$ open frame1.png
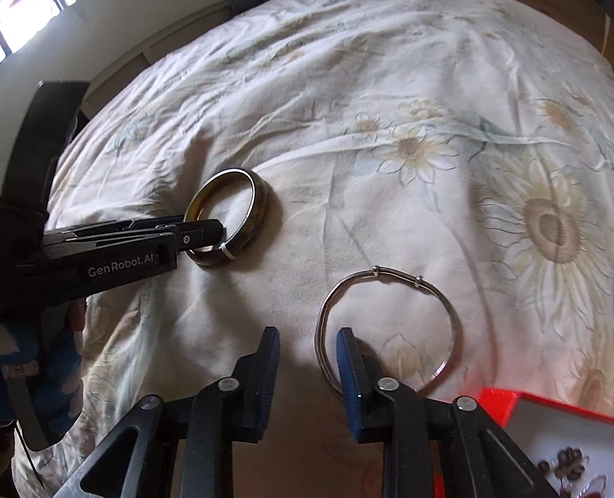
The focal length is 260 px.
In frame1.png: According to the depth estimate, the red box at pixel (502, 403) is 6.6 cm from the camera.
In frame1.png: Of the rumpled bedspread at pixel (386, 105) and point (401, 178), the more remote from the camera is the rumpled bedspread at pixel (386, 105).
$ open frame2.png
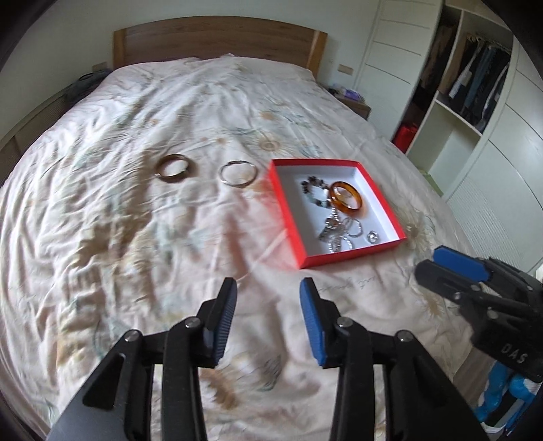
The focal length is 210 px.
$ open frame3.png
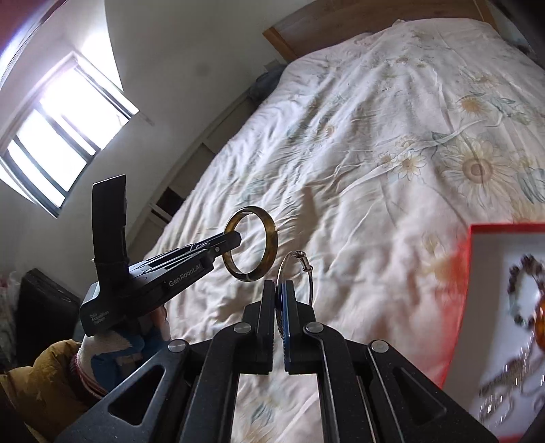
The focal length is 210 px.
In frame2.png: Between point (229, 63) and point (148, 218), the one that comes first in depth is point (148, 218).
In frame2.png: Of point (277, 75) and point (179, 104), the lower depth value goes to point (179, 104).
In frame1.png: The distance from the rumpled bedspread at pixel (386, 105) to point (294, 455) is 25.9 cm.
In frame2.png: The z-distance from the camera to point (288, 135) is 52.4 cm.
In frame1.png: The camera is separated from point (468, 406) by 6.0 cm.
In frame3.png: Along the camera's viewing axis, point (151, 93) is 108.6 cm out.
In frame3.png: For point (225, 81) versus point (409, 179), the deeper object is point (225, 81).
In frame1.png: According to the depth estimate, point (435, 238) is 12.7 cm from the camera.
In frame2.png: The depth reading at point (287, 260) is 30.1 cm.
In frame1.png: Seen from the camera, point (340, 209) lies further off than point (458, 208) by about 2.8 cm.
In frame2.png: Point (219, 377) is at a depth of 16.7 cm.
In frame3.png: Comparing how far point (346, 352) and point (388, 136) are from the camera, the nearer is point (346, 352).
